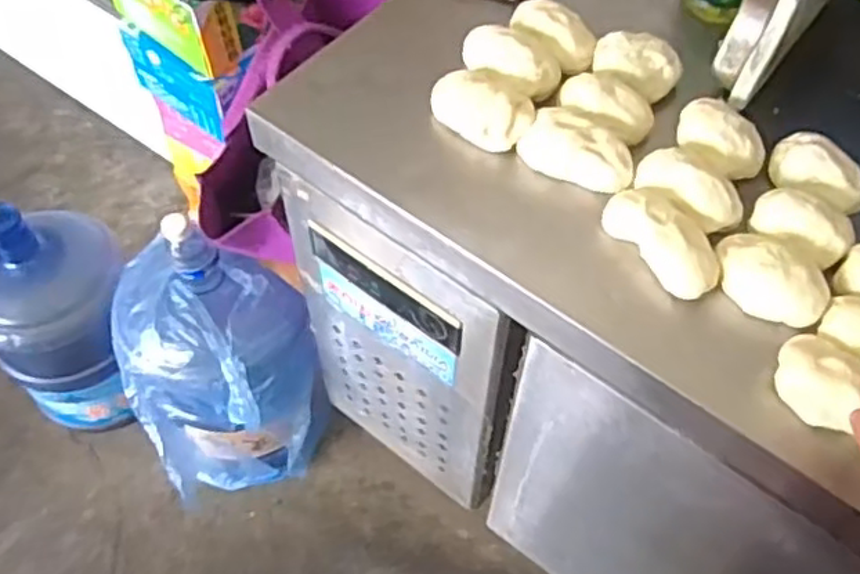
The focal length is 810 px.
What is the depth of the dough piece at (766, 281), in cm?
64.4
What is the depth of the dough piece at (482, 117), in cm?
73.1
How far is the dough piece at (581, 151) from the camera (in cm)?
71.0
